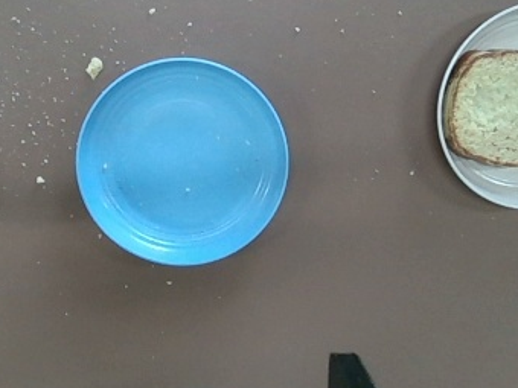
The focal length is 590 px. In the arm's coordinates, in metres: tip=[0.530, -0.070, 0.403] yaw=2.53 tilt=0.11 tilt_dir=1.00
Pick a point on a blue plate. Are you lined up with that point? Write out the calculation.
Blue plate: at (183, 140)
Spot straight below the gripper: (180, 125)
Error right in the picture ≈ 0.002 m
Error up in the picture ≈ -0.015 m
Picture right, in the arm's axes = (cos(yaw), sin(yaw)) = (cos(2.53), sin(2.53)) = (-0.819, 0.574)
Picture up, in the arm's axes = (-sin(yaw), cos(yaw)) = (-0.574, -0.819)
Move = error right · picture right + error up · picture up = 0.002 · (-0.819, 0.574) + (-0.015) · (-0.574, -0.819) = (0.007, 0.013) m
New position = tip + move = (0.530, -0.070) + (0.007, 0.013) = (0.537, -0.057) m
Distance to move = √(0.007² + 0.013²) = 0.015 m
Lined up (within 0.02 m)? 0.015 < 0.02, so yes
